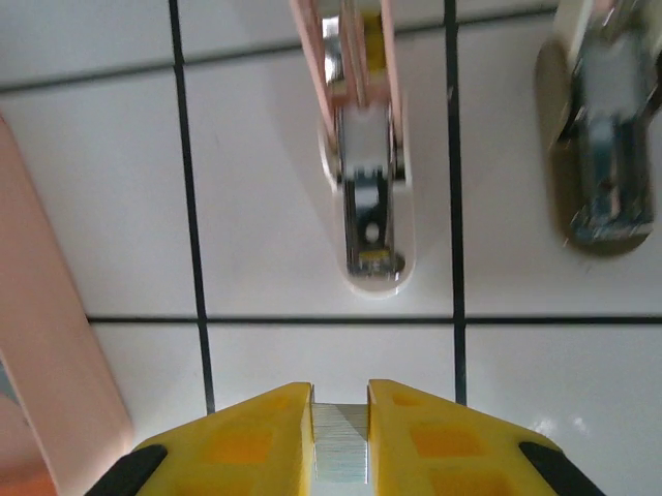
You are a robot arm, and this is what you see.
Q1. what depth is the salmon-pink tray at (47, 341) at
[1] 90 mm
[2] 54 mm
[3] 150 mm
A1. [3]

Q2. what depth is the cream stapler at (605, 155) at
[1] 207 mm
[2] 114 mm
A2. [2]

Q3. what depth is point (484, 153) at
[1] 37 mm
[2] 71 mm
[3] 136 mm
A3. [3]

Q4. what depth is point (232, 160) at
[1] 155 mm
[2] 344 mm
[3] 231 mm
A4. [1]

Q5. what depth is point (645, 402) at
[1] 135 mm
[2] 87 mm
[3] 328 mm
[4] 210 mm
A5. [1]

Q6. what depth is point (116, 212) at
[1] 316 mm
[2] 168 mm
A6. [2]

